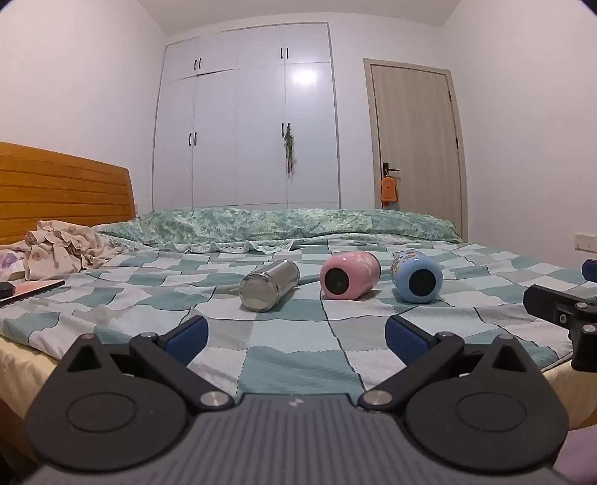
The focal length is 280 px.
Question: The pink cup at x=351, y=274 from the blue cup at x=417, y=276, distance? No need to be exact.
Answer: 11 centimeters

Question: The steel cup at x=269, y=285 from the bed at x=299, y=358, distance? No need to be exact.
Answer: 17 centimeters

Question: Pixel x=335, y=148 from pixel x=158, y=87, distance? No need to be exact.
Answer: 191 centimeters

